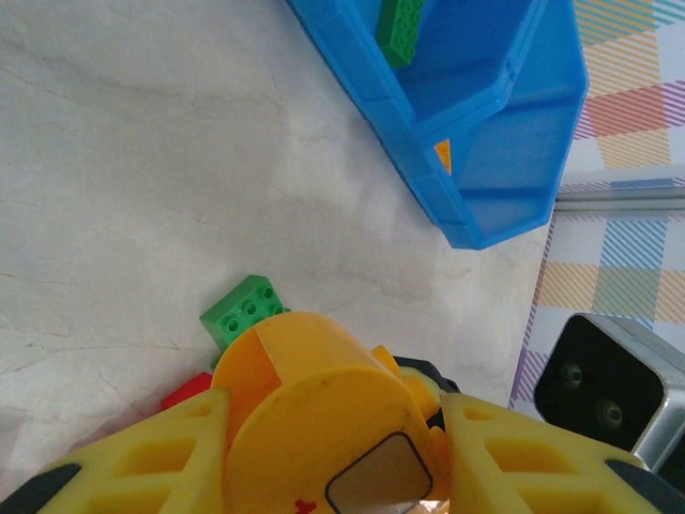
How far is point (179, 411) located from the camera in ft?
0.258

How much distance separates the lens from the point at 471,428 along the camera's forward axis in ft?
0.236

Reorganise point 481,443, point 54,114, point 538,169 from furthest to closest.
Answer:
point 538,169
point 54,114
point 481,443

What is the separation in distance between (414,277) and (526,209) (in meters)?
0.131

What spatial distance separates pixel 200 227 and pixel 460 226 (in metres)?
0.257

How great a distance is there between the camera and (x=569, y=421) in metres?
0.152

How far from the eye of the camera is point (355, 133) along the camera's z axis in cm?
36.4

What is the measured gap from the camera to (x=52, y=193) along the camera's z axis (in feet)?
0.678

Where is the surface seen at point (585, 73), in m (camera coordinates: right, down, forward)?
(0.276, -0.205, 0.460)

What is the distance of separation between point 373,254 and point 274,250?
0.376 feet

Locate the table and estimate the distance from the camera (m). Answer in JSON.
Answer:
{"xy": [128, 161], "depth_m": 0.231}

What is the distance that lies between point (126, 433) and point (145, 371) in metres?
0.194

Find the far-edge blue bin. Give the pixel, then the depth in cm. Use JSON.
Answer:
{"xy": [492, 203], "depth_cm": 44.8}

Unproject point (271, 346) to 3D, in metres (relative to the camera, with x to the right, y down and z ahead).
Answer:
(-0.013, 0.018, 0.086)

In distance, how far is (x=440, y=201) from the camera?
39.9 centimetres

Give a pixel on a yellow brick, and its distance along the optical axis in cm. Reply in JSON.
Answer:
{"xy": [305, 364], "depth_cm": 7.4}

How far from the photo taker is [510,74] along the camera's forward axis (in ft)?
1.054

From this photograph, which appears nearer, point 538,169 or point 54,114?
point 54,114

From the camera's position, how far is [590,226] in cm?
77.6

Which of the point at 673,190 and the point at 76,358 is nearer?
the point at 76,358
